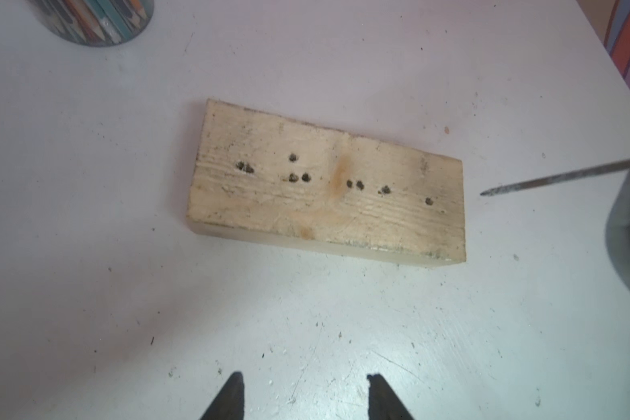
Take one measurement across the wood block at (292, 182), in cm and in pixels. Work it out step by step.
Physical size ≈ 19.9 cm
Edges: (195, 164), (465, 216)
Apparent size = sqrt((465 - 195)^2 + (216 - 164)^2) = 275 px
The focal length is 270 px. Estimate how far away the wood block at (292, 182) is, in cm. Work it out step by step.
Depth = focal length * physical size / apparent size = 270 * 19.9 / 275 = 19.5 cm
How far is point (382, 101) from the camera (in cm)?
26.1
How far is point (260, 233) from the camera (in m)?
0.175
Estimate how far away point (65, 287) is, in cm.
17.3
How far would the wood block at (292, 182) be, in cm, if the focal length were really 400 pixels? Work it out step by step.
Depth = focal length * physical size / apparent size = 400 * 19.9 / 275 = 28.9 cm
